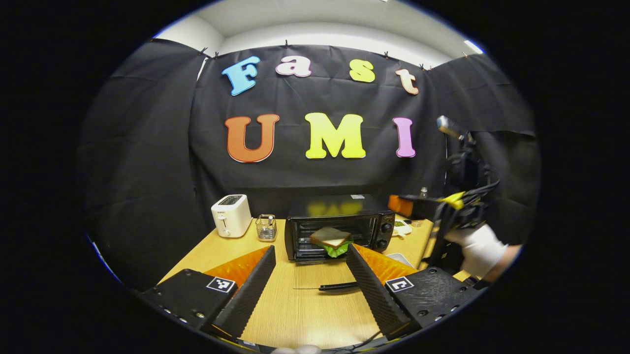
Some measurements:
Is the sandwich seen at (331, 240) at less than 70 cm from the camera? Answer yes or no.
yes
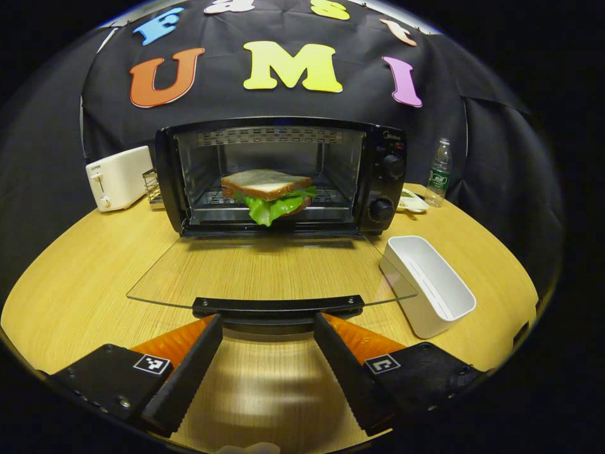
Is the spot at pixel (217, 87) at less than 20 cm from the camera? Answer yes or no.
no
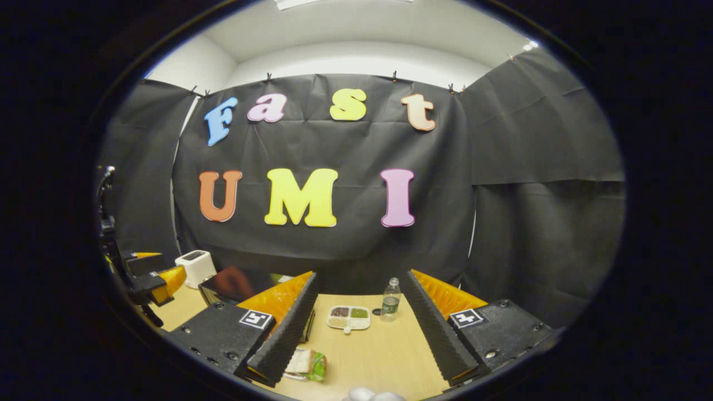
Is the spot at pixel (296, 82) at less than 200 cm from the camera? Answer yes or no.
yes
